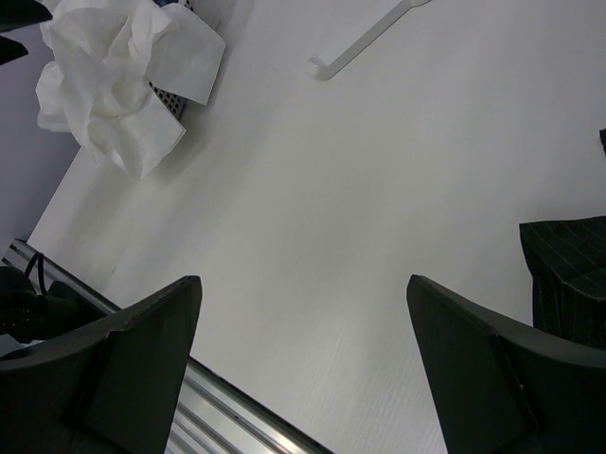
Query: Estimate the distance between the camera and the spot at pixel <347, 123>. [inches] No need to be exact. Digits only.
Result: 19
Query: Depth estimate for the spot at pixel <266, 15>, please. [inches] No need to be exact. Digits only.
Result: 25
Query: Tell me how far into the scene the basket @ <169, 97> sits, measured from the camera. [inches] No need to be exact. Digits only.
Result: 23
